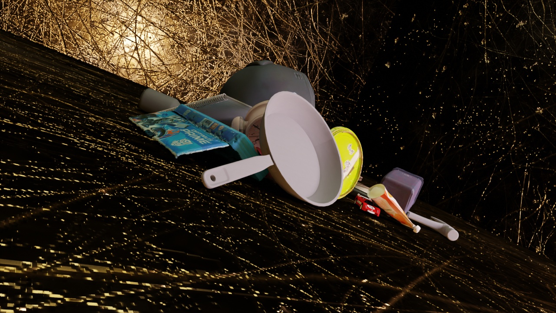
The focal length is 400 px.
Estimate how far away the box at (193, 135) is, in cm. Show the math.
Opposite edges: (129, 118), (257, 155)
Real size across the view ≈ 22.7 cm
Apparent size = √((257 − 129)² + (155 − 118)²) = 133 px
Distance from the camera = focal length × real size ÷ apparent size = 400 × 22.7 ÷ 133 = 68.3 cm
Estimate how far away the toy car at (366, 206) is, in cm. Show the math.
Opposite edges: (354, 199), (380, 212)
Real size across the view ≈ 6.1 cm
Apparent size = √((380 − 354)² + (212 − 199)²) = 29 px
Distance from the camera = focal length × real size ÷ apparent size = 400 × 6.1 ÷ 29 = 84.1 cm
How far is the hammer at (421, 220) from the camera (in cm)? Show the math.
Opposite edges: (357, 183), (458, 234)
Real size across the view ≈ 30.1 cm
Apparent size = √((458 − 357)² + (234 − 183)²) = 113 px
Distance from the camera = focal length × real size ÷ apparent size = 400 × 30.1 ÷ 113 = 106.5 cm
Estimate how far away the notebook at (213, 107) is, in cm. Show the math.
Opposite edges: (184, 104), (251, 107)
Real size across the view ≈ 14.8 cm
Apparent size = √((251 − 184)² + (107 − 104)²) = 67 px
Distance from the camera = focal length × real size ÷ apparent size = 400 × 14.8 ÷ 67 = 88.4 cm
